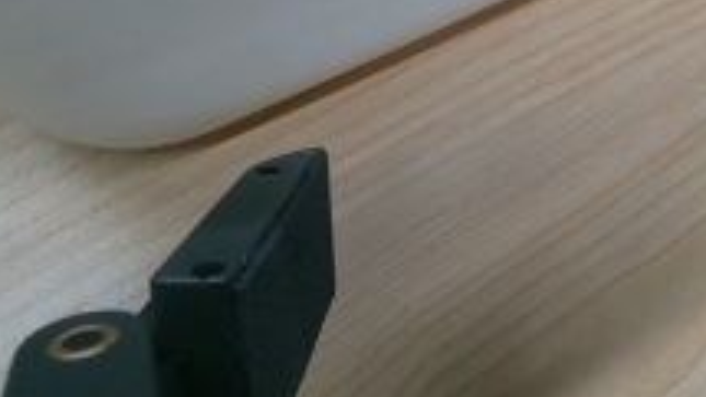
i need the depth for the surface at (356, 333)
5.4 inches

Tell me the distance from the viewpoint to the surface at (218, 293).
2.8 inches

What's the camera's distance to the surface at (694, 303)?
5.3 inches

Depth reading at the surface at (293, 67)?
5.5 inches

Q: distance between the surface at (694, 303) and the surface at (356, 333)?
2.7 inches

